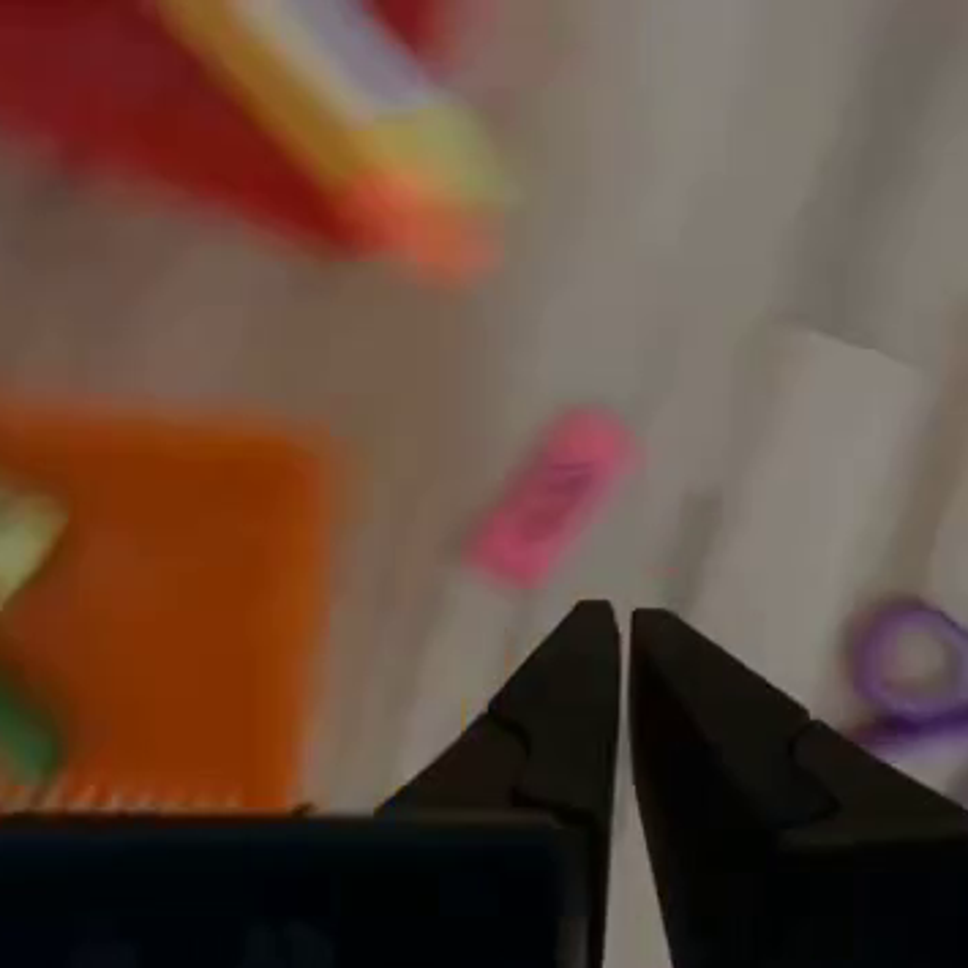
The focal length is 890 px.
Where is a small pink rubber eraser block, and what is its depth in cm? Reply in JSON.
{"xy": [563, 486], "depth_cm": 23.4}
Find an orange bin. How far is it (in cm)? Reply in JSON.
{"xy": [156, 631], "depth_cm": 21.8}
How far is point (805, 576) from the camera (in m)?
0.25
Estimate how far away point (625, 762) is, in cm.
25.0
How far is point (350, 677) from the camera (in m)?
0.23
